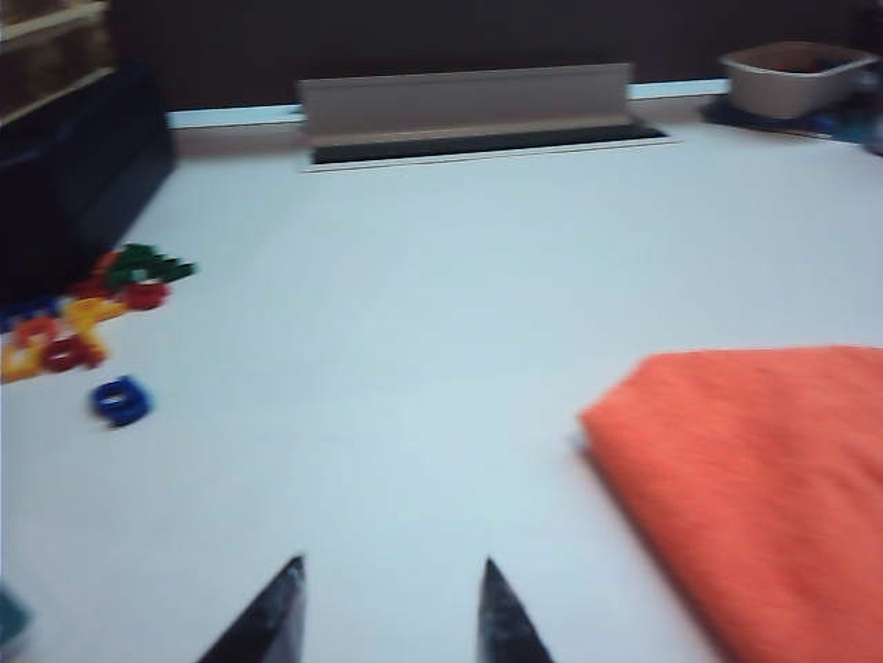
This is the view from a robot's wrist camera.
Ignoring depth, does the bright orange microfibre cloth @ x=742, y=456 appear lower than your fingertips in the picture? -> nope
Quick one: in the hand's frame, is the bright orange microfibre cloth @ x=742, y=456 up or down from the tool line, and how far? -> down by 9.8 cm
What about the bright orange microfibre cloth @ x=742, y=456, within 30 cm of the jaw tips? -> yep
